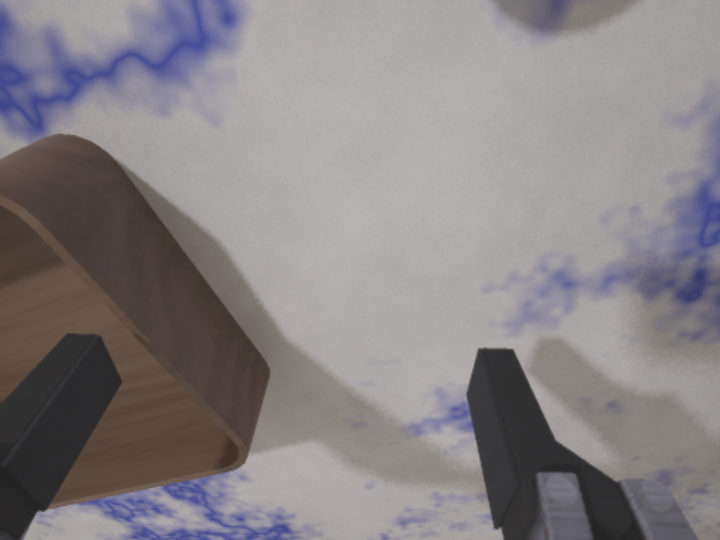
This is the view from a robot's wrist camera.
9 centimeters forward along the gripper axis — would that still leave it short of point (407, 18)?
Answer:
no
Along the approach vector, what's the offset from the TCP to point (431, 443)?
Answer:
3 centimeters
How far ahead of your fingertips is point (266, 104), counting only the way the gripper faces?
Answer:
4 centimeters
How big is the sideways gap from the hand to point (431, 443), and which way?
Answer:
right 5 centimeters
